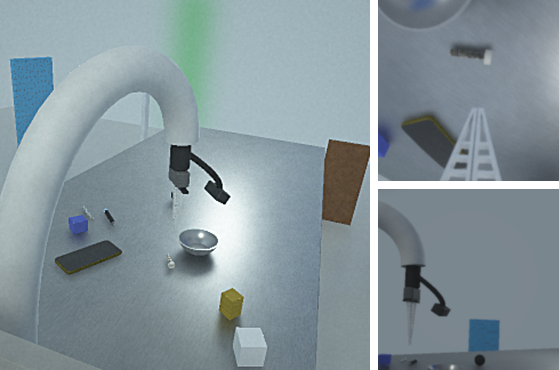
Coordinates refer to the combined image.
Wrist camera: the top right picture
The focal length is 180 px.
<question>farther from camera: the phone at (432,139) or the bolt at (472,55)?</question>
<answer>the phone</answer>
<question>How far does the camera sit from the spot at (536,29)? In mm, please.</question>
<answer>about 162mm</answer>
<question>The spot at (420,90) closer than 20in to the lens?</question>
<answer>yep</answer>
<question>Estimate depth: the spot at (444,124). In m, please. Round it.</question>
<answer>about 0.26m</answer>
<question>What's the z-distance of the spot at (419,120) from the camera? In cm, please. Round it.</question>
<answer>about 26cm</answer>
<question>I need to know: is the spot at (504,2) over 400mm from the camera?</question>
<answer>nope</answer>
